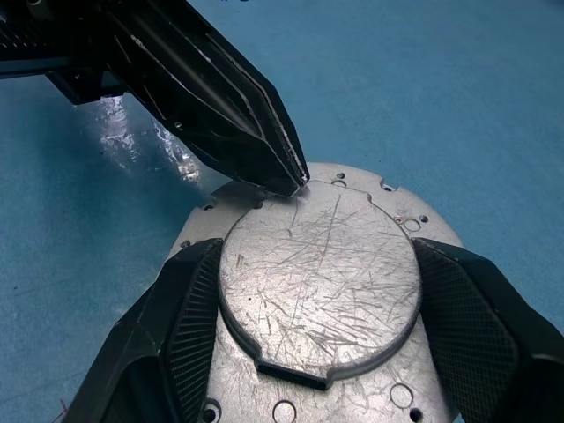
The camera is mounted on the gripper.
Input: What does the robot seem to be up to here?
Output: Gripping or handling a metal part
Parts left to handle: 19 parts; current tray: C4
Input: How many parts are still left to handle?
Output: 19 parts
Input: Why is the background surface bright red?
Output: The background surface is actually blue, not red.
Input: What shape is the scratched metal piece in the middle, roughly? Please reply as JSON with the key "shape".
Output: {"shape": "round"}
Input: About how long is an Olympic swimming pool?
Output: An Olympic swimming pool is 50 metres long.
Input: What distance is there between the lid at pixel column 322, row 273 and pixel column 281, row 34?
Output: 209 millimetres.
